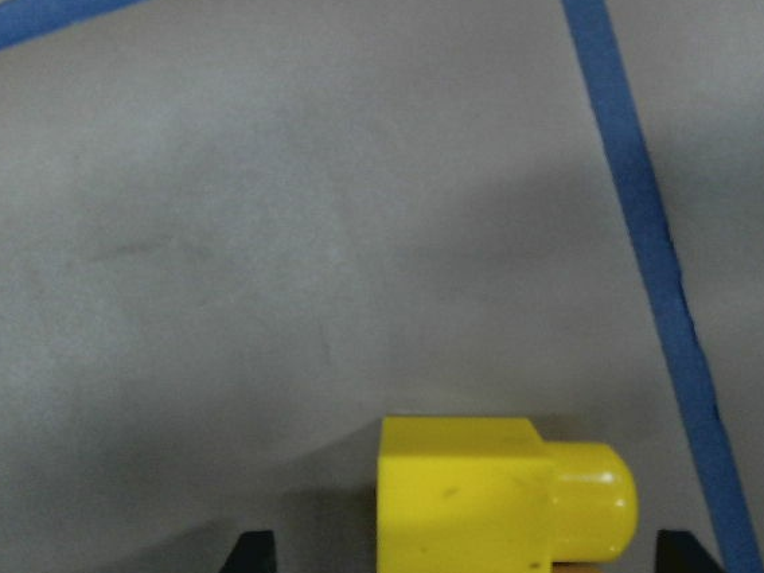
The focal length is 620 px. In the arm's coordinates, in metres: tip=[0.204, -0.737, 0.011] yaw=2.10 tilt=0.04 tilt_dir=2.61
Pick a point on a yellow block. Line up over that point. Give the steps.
Yellow block: at (480, 530)
Going straight down, the gripper lands at: (470, 539)
Error right in the image ≈ 0.001 m
Error up in the image ≈ 0.015 m
Image right, in the arm's axes = (cos(yaw), sin(yaw)) = (cos(2.10), sin(2.10)) = (-0.505, 0.863)
Image up, in the arm's axes = (-sin(yaw), cos(yaw)) = (-0.863, -0.505)
Move = error right × image right + error up × image up = 0.001 × (-0.505, 0.863) + 0.015 × (-0.863, -0.505) = (-0.013, -0.007) m
Goal = tip + move = (0.204, -0.737) + (-0.013, -0.007) = (0.191, -0.744) m
Distance to move = √((-0.013)² + (-0.007)²) = 0.015 m
Already lined up (within 0.02 m)? 0.015 < 0.02, so yes
